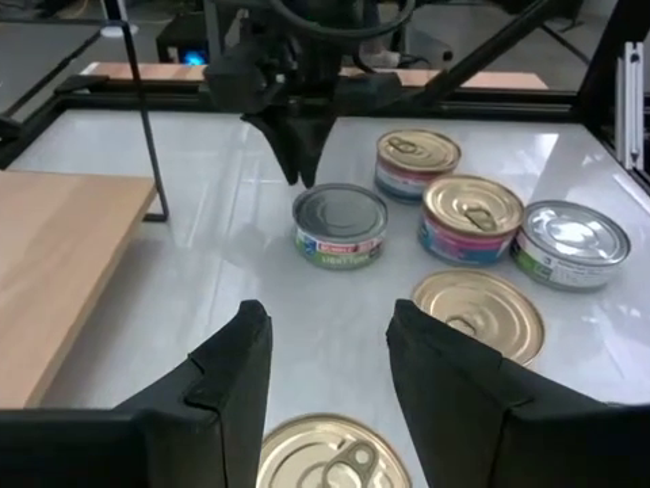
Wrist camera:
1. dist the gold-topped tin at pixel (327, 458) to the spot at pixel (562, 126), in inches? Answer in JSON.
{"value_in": 22.5}
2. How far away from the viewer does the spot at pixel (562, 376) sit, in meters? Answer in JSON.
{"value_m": 0.323}
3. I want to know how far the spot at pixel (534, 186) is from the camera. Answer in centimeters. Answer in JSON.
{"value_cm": 50.2}
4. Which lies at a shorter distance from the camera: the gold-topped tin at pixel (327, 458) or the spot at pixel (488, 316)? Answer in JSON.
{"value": "gold-topped tin at pixel (327, 458)"}
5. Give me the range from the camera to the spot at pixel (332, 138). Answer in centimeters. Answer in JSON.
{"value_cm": 55.8}
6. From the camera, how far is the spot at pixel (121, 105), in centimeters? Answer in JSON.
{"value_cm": 59.1}
